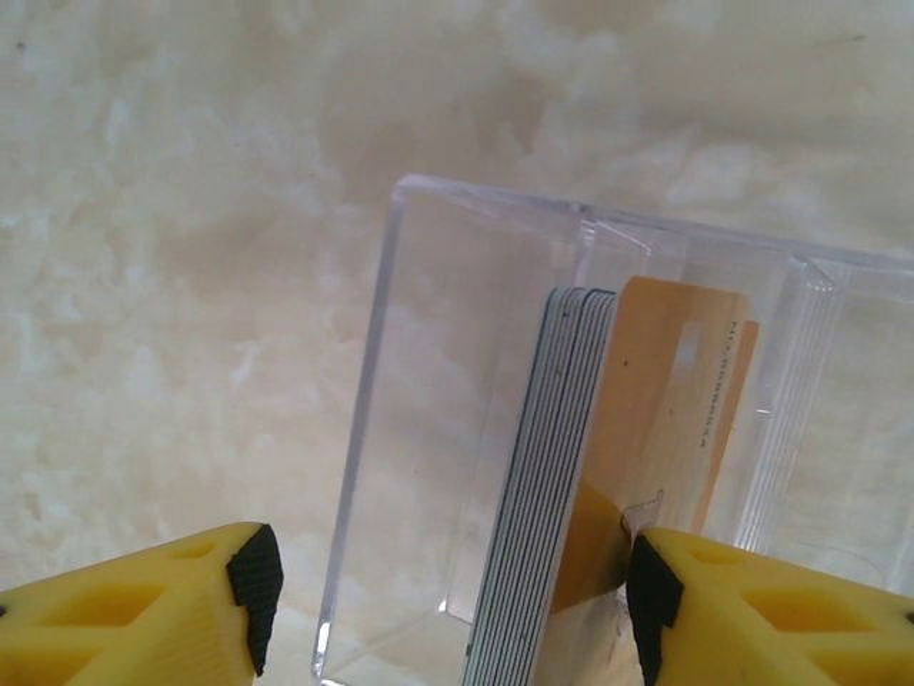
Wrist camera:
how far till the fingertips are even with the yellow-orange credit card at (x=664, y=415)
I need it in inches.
It's 0.4 inches.
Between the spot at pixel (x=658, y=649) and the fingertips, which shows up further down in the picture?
In the picture, the spot at pixel (x=658, y=649) appears further down.
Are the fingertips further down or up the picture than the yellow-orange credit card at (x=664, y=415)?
In the picture, the fingertips appear further down.
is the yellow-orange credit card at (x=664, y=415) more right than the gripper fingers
Yep.
